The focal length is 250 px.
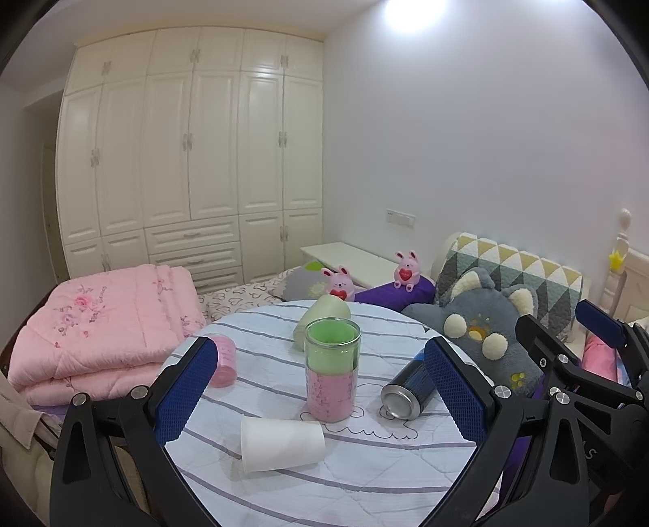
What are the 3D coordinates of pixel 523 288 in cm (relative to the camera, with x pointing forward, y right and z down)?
(67.4, 73.4, 7.9)

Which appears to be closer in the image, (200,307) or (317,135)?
(200,307)

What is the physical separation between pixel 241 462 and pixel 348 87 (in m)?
2.21

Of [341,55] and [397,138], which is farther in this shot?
[341,55]

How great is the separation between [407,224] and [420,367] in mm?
1307

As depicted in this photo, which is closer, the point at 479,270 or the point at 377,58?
the point at 479,270

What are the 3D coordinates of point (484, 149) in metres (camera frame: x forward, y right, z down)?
(0.922, 0.801, -0.571)

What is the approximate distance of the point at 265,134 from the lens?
1818 millimetres

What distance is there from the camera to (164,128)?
1.40 meters

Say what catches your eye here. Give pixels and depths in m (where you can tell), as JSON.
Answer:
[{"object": "pale green cup", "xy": [323, 323], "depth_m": 0.305}, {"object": "white cup", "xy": [281, 444], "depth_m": 0.201}, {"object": "round table", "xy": [365, 483]}, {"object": "grey plush toy", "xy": [483, 337], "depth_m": 0.703}, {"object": "small pink cup", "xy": [223, 361], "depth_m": 0.334}, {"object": "folded pink quilt", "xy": [102, 324]}]

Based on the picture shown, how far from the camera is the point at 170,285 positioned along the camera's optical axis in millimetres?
1159

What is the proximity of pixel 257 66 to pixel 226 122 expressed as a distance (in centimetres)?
60.0

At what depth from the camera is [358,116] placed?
1.62 m

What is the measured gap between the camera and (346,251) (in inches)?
73.67

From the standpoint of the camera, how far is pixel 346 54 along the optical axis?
154.0 cm

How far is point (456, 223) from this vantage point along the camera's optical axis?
1.17 meters

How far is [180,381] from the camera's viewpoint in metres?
0.07

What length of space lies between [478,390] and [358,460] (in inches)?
9.69
